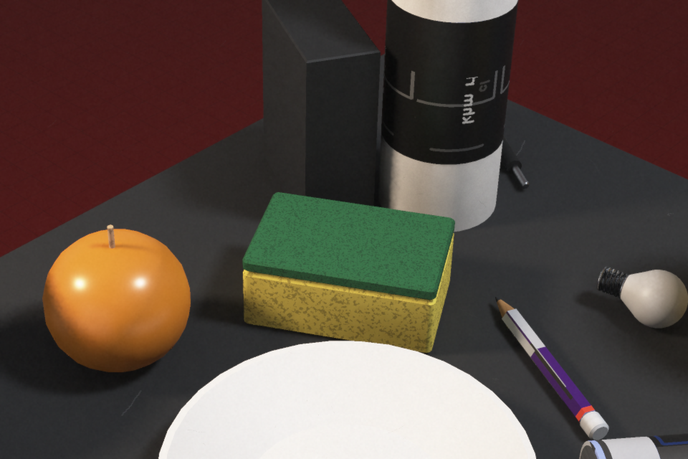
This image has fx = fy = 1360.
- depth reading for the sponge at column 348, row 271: 0.582 meters
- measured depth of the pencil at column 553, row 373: 0.575 meters
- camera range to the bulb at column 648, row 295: 0.599 meters
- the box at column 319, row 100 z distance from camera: 0.625 meters
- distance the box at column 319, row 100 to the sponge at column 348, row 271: 0.090 meters
